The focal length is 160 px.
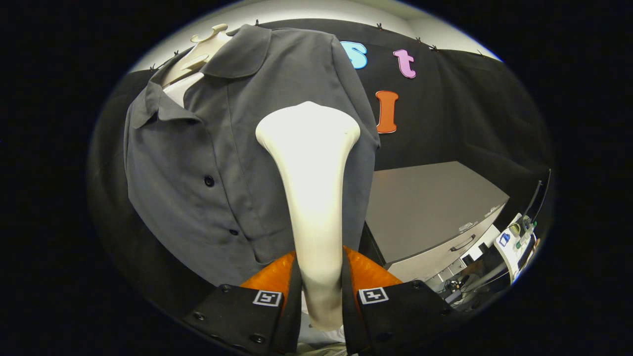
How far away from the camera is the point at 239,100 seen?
6.52 inches

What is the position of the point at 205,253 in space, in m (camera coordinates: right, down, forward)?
(-0.250, 0.170, 0.251)

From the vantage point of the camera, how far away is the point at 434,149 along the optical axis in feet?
3.651

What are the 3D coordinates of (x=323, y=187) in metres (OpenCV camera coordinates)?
(0.001, 0.002, 0.112)

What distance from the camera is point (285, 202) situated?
0.791 ft

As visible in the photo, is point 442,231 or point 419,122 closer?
point 442,231

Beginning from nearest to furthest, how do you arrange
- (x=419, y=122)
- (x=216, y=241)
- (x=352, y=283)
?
(x=352, y=283), (x=216, y=241), (x=419, y=122)

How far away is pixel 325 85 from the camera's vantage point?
18.4 centimetres

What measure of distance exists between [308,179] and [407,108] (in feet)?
3.748

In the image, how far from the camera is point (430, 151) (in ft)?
3.653

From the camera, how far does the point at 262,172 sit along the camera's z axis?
0.216 m

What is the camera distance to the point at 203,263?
257 millimetres

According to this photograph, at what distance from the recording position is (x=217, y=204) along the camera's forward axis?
0.716ft

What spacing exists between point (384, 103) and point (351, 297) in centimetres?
108.3

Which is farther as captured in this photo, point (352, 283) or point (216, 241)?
point (216, 241)

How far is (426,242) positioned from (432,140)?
1196mm

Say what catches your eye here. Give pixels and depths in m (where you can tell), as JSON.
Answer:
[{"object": "grey cabinet", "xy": [429, 207], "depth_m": 0.341}, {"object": "white garment steamer", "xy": [312, 188], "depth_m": 0.111}, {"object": "pale mannequin form", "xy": [205, 49]}, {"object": "grey button-up shirt", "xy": [198, 163], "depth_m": 0.187}]

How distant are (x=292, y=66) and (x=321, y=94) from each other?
0.214 feet
